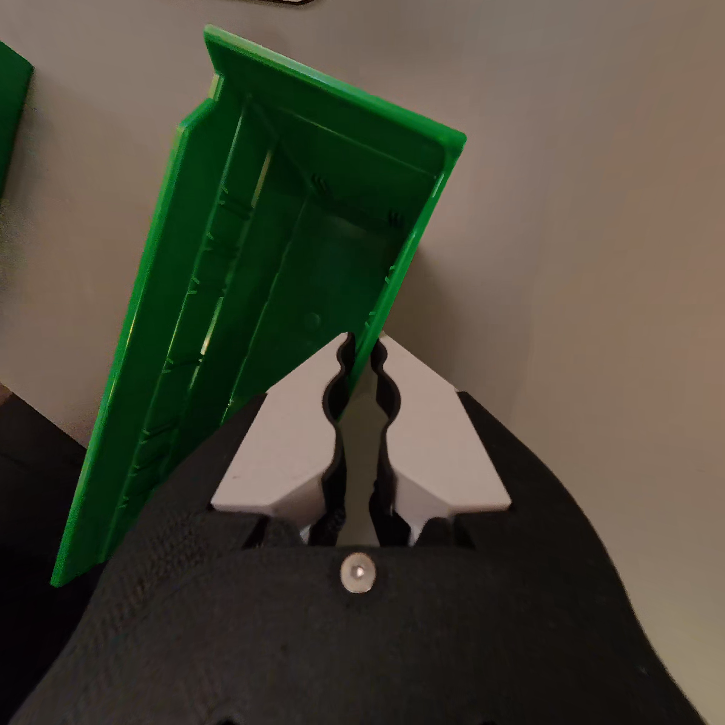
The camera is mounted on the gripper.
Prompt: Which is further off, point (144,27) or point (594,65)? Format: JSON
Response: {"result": "point (144,27)"}

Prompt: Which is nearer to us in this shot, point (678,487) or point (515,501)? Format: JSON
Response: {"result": "point (515,501)"}

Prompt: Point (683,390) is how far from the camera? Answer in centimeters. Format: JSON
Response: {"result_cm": 17.4}

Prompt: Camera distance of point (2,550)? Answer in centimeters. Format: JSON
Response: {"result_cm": 35.3}

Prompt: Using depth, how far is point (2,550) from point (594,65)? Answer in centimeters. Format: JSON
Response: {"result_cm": 70.3}

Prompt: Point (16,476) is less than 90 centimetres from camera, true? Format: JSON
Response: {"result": true}

